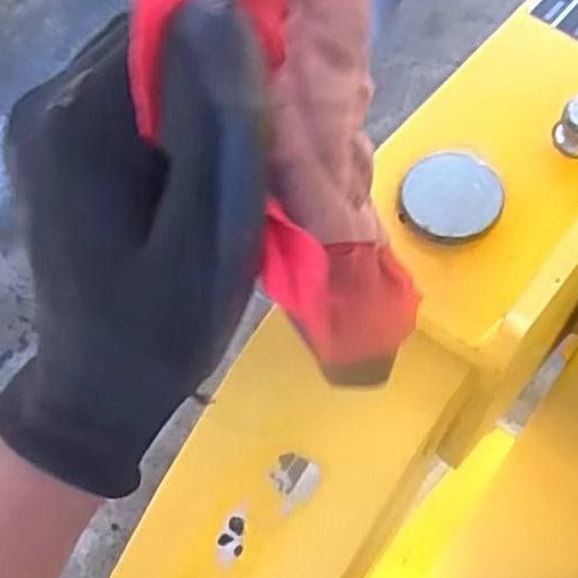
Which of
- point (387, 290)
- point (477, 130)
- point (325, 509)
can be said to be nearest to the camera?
point (387, 290)

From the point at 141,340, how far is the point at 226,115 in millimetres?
70

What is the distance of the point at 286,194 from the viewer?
230 mm

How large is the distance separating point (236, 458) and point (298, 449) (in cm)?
2.8

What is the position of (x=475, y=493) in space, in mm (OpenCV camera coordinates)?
(327, 359, 1326)

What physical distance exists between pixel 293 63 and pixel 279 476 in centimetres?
17.9

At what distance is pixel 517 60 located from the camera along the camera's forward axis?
0.394m

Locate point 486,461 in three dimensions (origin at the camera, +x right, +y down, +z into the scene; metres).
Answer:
(0.342, 0.298, 1.309)

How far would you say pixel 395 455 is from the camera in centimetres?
32.7

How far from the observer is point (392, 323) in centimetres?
28.5

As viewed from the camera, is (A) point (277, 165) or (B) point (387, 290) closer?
(A) point (277, 165)

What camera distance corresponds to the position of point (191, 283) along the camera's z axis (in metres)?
0.216

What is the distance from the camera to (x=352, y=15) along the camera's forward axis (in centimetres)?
25.4

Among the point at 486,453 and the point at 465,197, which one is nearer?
the point at 465,197

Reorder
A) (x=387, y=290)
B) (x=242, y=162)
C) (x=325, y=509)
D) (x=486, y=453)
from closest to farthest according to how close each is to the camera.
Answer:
1. (x=242, y=162)
2. (x=387, y=290)
3. (x=325, y=509)
4. (x=486, y=453)

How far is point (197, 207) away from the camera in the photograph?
206 millimetres

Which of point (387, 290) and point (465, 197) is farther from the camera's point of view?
point (465, 197)

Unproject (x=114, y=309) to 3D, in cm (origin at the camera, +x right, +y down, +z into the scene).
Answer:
(-5.0, 0.6, 22.4)

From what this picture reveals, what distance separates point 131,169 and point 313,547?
0.616ft

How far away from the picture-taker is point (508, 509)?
51.43 inches

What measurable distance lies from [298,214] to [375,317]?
0.196 feet

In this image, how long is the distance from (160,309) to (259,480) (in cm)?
14.0

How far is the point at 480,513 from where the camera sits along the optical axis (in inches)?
52.06
